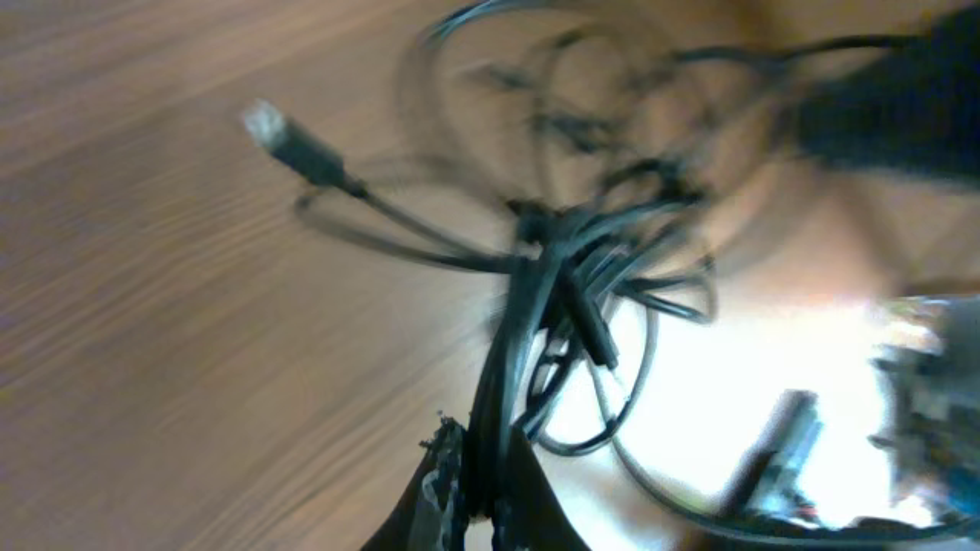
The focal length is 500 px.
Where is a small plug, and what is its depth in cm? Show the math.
Pixel: (280, 136)
Edge pixels: (293, 169), (315, 138)
Apparent size = √((315 - 293)² + (169 - 138)²) = 38 px
Physical size ≈ 2.9 cm
Distance = focal length × physical size / apparent size = 500 × 2.9 / 38 = 38.2 cm
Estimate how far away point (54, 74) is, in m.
0.30
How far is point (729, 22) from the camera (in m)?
0.63
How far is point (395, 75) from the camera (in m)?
0.41
